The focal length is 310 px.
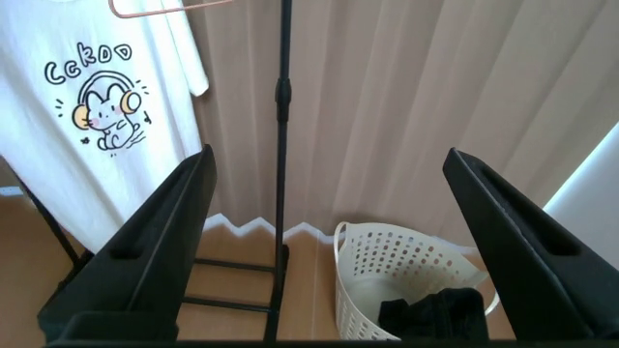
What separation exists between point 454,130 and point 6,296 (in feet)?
5.38

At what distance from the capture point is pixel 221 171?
3.765 feet

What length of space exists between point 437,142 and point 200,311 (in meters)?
1.01

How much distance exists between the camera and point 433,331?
0.77m

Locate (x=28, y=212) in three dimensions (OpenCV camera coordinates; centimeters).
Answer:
(-124.8, 16.3, 135.7)

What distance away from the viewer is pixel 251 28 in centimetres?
85.2

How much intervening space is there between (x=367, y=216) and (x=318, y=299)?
0.39 metres

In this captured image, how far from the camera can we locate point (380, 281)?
3.996 feet

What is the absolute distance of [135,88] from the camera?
72.8 cm

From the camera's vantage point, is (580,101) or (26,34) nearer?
(26,34)

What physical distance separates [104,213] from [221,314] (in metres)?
0.55

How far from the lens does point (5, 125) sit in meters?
0.54

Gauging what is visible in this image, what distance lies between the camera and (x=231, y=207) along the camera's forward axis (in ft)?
4.15

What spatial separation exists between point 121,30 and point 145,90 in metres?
0.14

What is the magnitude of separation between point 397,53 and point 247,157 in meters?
0.62

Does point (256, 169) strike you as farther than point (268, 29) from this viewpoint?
Yes

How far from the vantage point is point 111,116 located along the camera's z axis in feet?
2.33

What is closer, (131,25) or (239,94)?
(131,25)

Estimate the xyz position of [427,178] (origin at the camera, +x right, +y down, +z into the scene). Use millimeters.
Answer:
(440, 11, 1149)

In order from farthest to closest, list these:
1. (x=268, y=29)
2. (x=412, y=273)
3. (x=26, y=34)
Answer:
(x=412, y=273), (x=268, y=29), (x=26, y=34)

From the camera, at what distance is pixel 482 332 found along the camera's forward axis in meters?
0.75

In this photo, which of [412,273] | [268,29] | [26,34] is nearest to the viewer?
[26,34]

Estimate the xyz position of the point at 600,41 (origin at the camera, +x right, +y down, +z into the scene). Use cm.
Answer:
(74.8, -34.7, 78.9)
